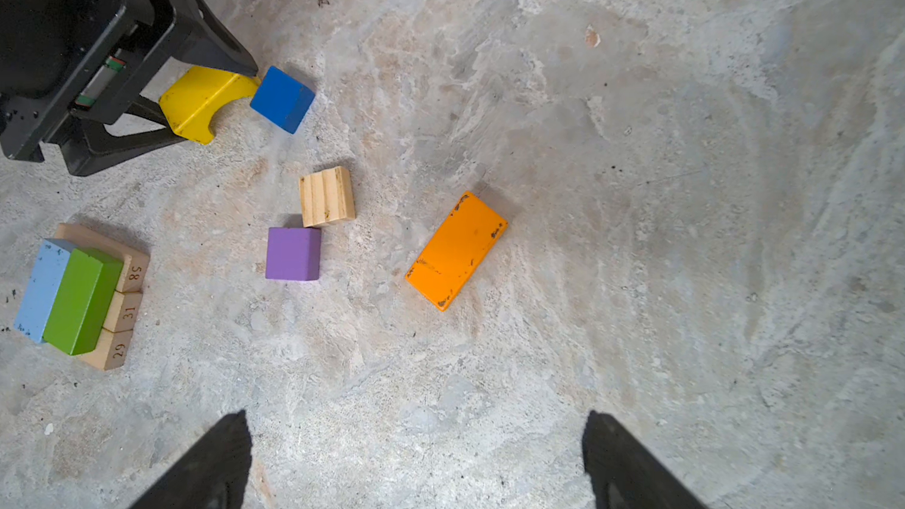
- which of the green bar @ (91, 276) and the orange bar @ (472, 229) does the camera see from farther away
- the green bar
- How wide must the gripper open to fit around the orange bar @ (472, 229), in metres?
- 0.029m
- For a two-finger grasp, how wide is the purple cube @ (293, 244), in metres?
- 0.033m
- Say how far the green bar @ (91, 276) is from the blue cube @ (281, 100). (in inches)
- 6.5in
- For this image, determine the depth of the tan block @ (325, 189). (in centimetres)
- 24.4cm
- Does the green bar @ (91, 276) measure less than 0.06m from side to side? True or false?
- true
